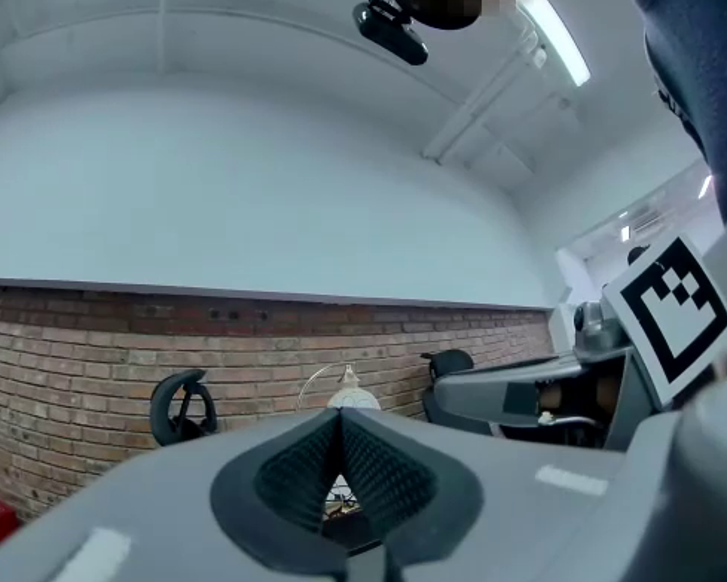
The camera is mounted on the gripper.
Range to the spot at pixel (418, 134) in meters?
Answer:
2.05 metres.
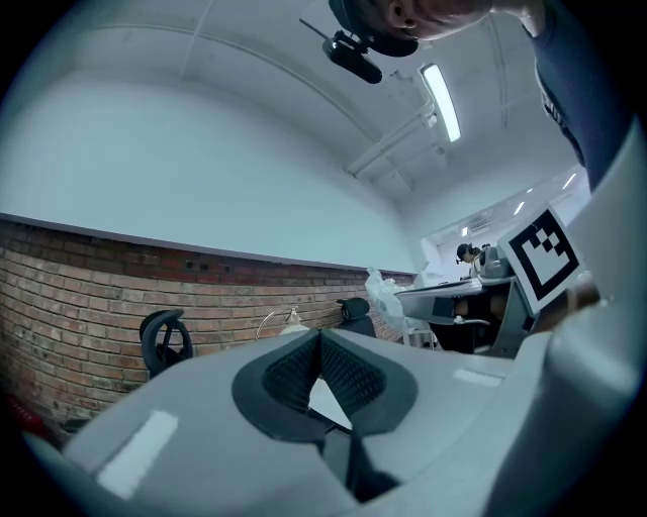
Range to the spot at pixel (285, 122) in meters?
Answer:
1.38 metres.
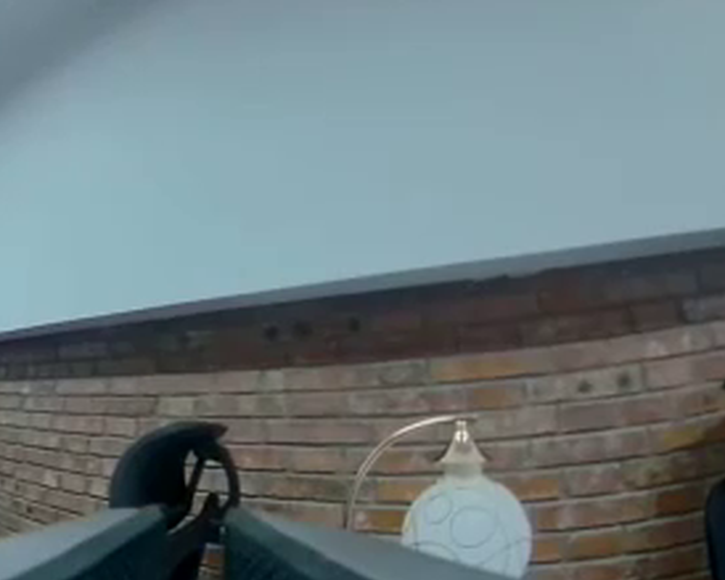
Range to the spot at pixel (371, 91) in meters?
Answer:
0.97 metres.
